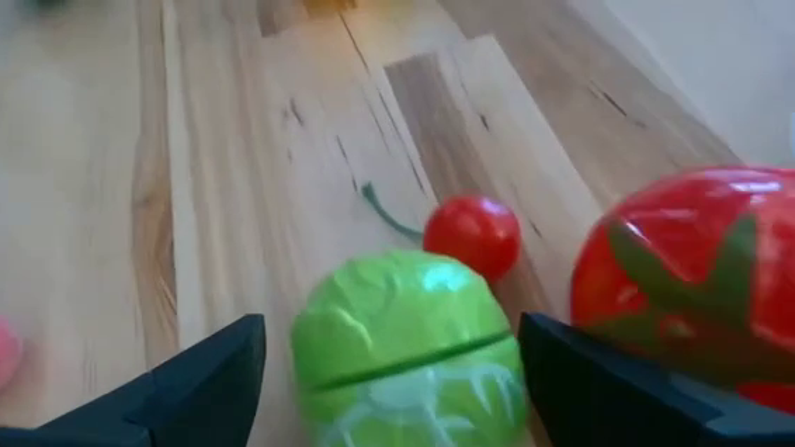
Suppose we store range-from-camera for the red tomato at <681, 274> and the small red cherry at <474, 235>. Which gets the minimum of the two ranges, the red tomato at <681, 274> or the small red cherry at <474, 235>? Answer in JSON.
Answer: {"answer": "the red tomato"}
Consider two claims. First: the red tomato at <681, 274> is farther from the lens than the small red cherry at <474, 235>. Second: the small red cherry at <474, 235> is farther from the lens than the red tomato at <681, 274>. Which one is wrong, the second claim or the first claim? Answer in JSON.
Answer: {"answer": "the first claim"}
Of two statements, 'the red tomato at <681, 274> is left of the centre' and 'the red tomato at <681, 274> is right of the centre', which is true, the first or the second? Answer in JSON.
Answer: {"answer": "the second"}
Which way would a fan aimed from the red tomato at <681, 274> at the small red cherry at <474, 235> push the air, left or right as seen by the camera? Answer in JSON.
Answer: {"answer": "left"}
